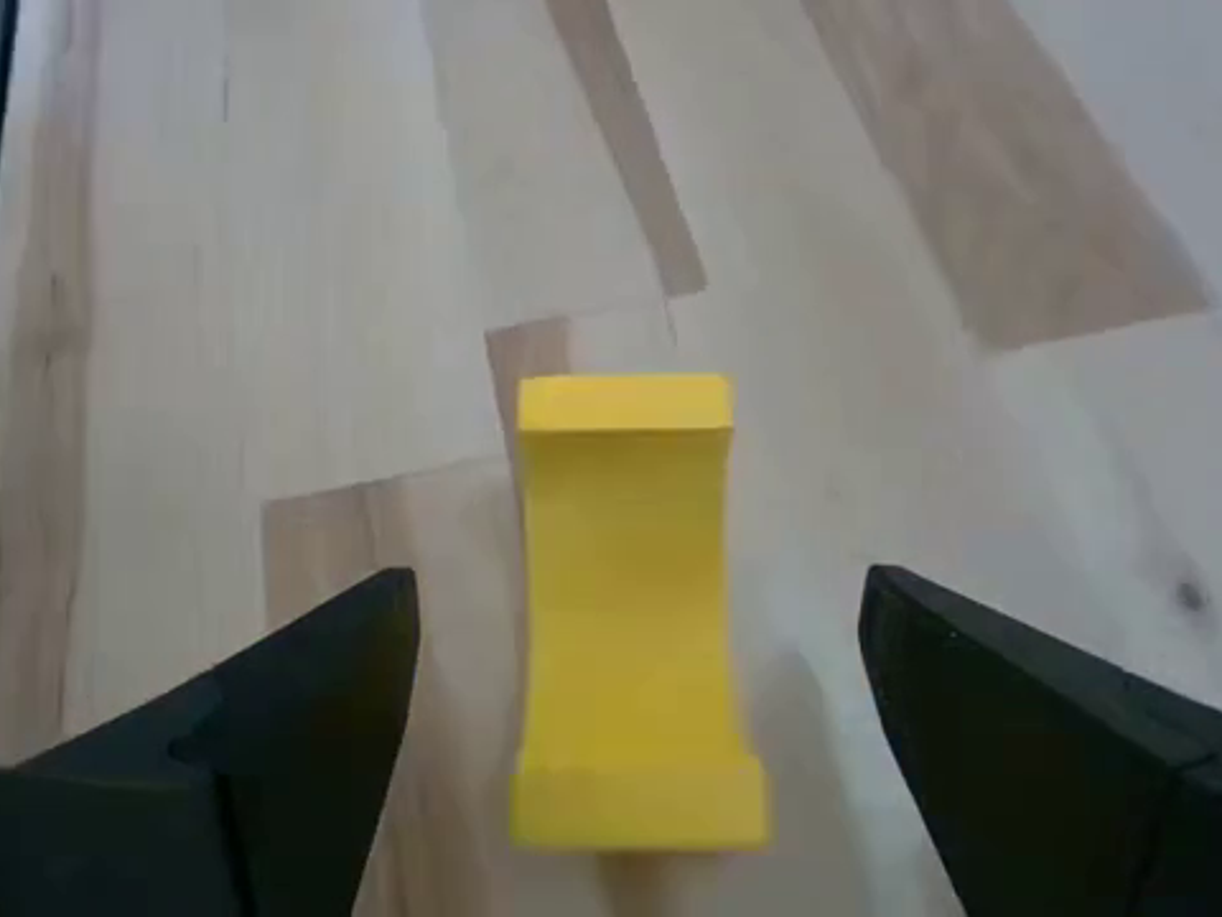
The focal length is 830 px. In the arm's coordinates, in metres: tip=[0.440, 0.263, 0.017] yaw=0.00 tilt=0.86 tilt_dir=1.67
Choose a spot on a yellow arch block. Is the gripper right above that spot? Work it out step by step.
Yellow arch block: pixel (653, 790)
Going straight down, the gripper lands at: (646, 627)
Error right in the image: about 0.000 m
Error up in the image: about -0.023 m
Image right, in the arm's axes = (cos(yaw), sin(yaw)) = (cos(0.00), sin(0.00)) = (1.000, 0.000)
Image up, in the arm's axes = (-sin(yaw), cos(yaw)) = (0.000, 1.000)
Move = error right * image right + error up * image up = 0.000 * (1.000, 0.000) + (-0.023) * (0.000, 1.000) = (0.000, -0.023) m
New position = tip + move = (0.440, 0.263) + (0.000, -0.023) = (0.440, 0.240) m
Length of the move = sqrt(0.000^2 + (-0.023)^2) = 0.023 m
Lined up (within 0.02 m)? 0.023 >= 0.02, so no
